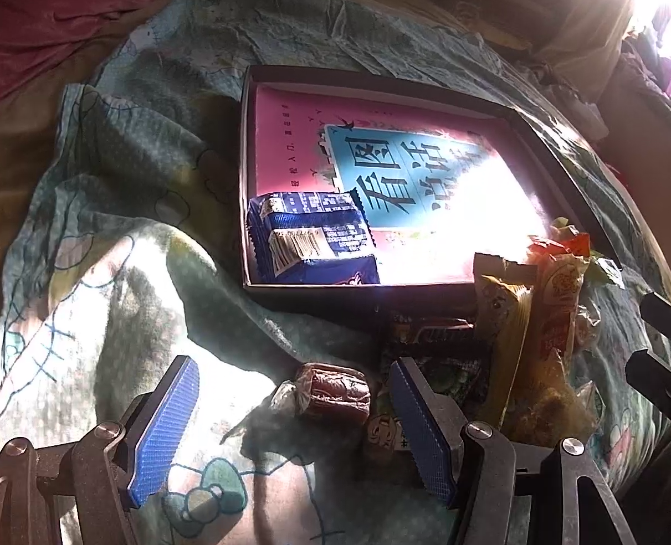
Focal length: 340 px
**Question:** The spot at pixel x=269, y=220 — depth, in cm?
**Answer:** The camera is 16.7 cm from the spot at pixel x=269, y=220.

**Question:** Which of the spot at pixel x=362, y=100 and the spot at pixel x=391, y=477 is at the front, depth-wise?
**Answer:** The spot at pixel x=391, y=477 is closer to the camera.

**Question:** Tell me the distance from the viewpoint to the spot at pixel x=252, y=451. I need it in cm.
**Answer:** The camera is 12.7 cm from the spot at pixel x=252, y=451.

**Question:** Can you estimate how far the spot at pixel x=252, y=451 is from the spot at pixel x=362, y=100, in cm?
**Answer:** Just about 30.3 cm.

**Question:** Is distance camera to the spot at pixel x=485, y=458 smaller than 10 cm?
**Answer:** yes

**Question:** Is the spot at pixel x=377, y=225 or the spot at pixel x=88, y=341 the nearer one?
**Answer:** Should be the spot at pixel x=88, y=341.

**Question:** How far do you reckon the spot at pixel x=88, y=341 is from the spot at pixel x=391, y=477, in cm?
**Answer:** About 15.0 cm.

